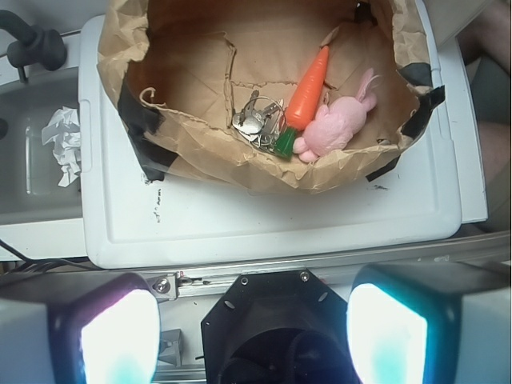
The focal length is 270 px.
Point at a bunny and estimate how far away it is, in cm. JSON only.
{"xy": [340, 120], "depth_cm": 24.2}
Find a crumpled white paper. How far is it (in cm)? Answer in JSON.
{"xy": [65, 144], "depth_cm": 31.2}
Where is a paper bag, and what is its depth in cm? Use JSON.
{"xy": [201, 147], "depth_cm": 16.4}
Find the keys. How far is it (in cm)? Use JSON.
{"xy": [258, 119], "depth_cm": 28.1}
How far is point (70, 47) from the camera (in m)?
0.309
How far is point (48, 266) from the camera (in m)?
0.309
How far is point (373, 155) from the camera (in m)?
0.167
